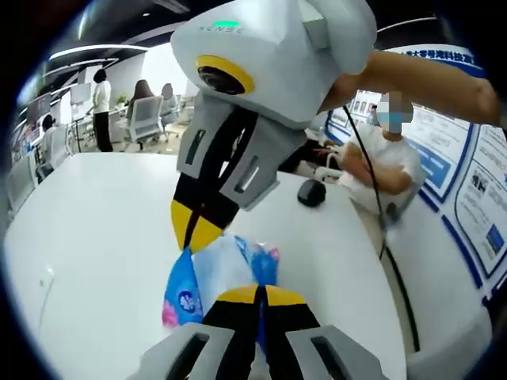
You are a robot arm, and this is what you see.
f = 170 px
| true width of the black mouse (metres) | 0.061 |
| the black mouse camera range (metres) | 0.353 |
